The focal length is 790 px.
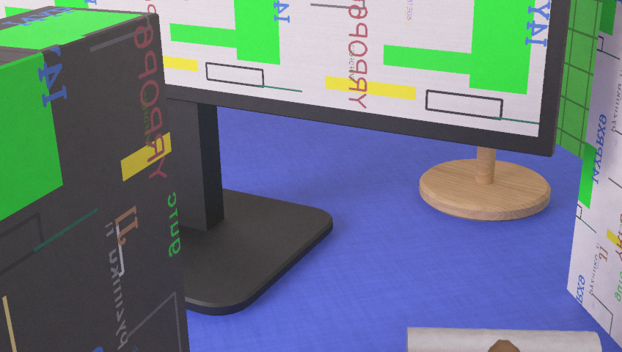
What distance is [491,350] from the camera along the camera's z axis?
45.1 centimetres

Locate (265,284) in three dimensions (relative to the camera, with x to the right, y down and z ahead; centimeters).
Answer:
(-3.2, 7.7, 55.4)

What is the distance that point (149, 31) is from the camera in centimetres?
31.6

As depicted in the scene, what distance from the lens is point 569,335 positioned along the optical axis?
458mm

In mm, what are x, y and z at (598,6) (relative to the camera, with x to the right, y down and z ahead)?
(424, -251, 1164)

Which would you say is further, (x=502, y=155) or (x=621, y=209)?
(x=502, y=155)

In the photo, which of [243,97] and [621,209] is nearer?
[621,209]

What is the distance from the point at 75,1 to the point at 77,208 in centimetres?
35.1

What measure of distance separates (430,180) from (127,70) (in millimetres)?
438

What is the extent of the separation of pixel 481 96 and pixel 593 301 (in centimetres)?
16.2

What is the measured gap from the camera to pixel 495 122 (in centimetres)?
47.1

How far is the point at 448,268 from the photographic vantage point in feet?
1.920

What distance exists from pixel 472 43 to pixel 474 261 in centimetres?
19.8

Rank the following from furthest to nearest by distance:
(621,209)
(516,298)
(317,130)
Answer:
(317,130)
(516,298)
(621,209)

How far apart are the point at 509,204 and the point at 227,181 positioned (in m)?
0.262

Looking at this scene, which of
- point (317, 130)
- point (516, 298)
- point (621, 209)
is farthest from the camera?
point (317, 130)

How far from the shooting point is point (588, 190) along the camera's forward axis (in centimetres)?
51.2

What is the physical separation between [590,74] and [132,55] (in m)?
1.030

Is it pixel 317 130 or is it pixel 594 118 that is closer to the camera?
pixel 594 118

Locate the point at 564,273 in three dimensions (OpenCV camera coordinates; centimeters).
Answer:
(18.5, 7.2, 57.5)

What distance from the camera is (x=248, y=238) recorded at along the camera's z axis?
614mm

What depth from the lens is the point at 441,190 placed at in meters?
0.684

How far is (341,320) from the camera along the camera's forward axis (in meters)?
0.524
